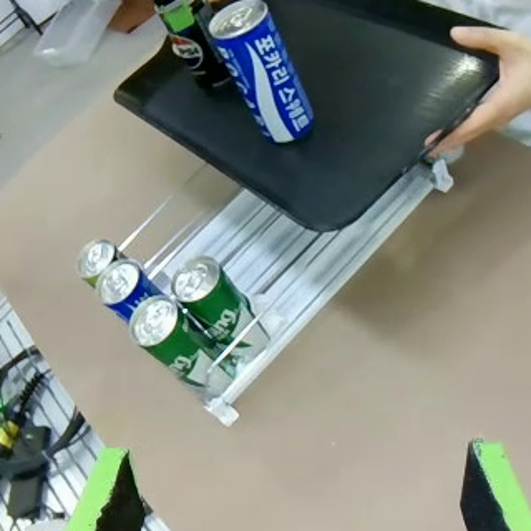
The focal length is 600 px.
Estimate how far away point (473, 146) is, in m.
0.713
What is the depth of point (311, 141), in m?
0.569
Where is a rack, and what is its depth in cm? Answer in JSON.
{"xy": [289, 267], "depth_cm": 69.5}
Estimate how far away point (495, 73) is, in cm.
52.9
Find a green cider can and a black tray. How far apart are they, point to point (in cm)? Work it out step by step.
Green cider can: pixel (204, 289), depth ≈ 53.5 cm
Black tray: pixel (385, 77), depth ≈ 57.9 cm
Gap in the image plane ≈ 26.9 cm
Depth gap = 57.9 − 53.5 = 4.4 cm
Distance = √(gap in the image plane² + depth gap²) = √(26.9² + 4.4²) = 27.3 cm
